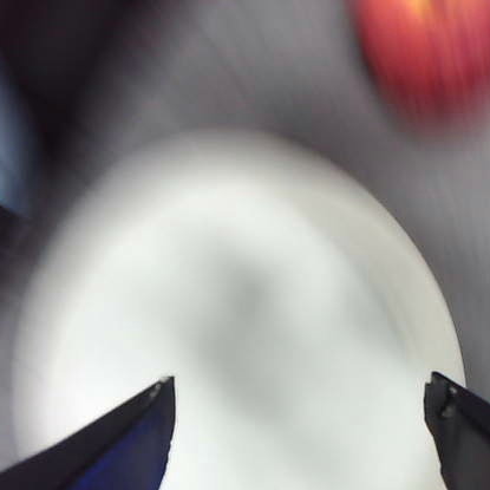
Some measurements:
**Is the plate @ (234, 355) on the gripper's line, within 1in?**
No.

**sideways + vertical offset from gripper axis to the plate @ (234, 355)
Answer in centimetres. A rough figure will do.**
3cm to the left, 6cm down.

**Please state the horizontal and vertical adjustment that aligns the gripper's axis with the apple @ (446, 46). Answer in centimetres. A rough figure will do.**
5cm to the right, 8cm up.

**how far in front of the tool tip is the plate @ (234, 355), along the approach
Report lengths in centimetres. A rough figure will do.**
Roughly 13cm.

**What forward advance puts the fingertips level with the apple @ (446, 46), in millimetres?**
Roughly 113mm.

